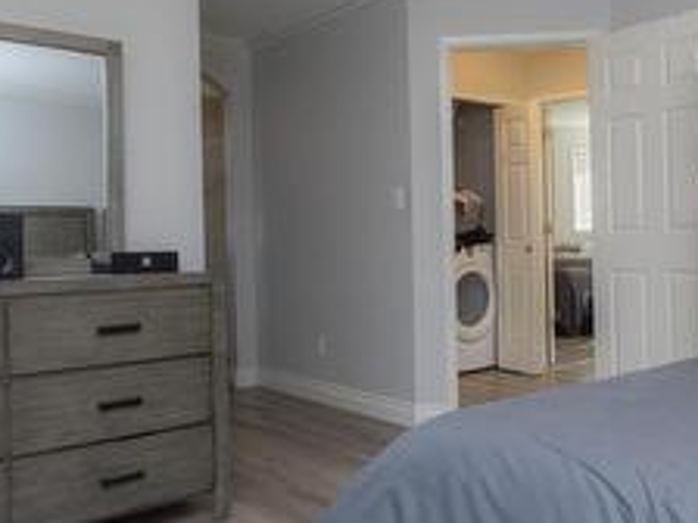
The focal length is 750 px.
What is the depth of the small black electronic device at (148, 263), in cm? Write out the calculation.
Opposite edges: (109, 262), (179, 261)
Physical span ≈ 25.0 cm
Span in pixels = √((179 - 109)² + (262 - 261)²) = 70 px
Depth = focal length · physical span / span in pixels = 750 · 25.0 / 70 = 267.9 cm
